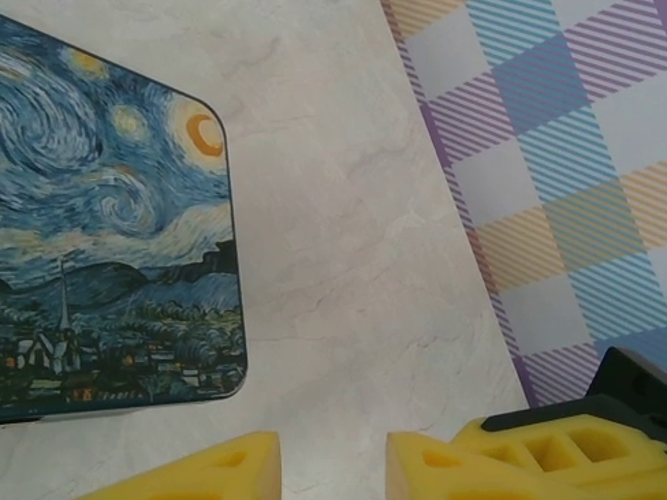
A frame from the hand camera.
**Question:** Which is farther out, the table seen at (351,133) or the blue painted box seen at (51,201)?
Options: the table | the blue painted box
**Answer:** the table

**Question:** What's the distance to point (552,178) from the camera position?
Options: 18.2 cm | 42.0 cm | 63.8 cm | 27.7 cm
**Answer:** 63.8 cm

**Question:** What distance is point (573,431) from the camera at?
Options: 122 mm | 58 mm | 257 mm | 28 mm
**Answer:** 122 mm

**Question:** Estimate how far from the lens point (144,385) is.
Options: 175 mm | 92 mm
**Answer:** 175 mm

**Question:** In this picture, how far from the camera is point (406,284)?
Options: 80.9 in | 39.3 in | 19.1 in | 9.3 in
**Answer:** 19.1 in

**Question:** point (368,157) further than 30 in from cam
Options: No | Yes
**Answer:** No

